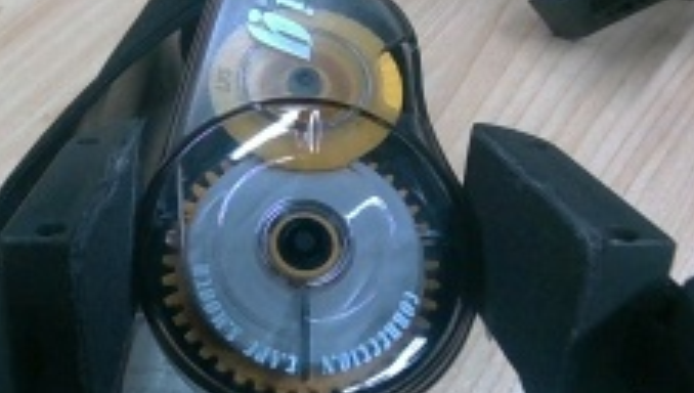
3D dist the spot at pixel 336,379 to the spot at pixel 280,1	5.7 cm
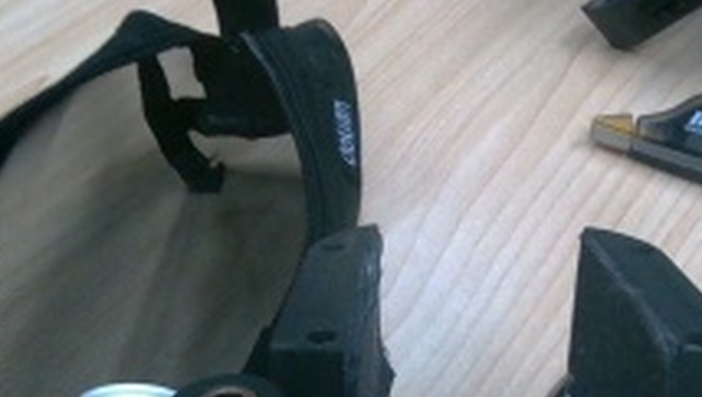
3D dist the spot at pixel 503,201 to the spot at pixel 480,152	2.3 cm
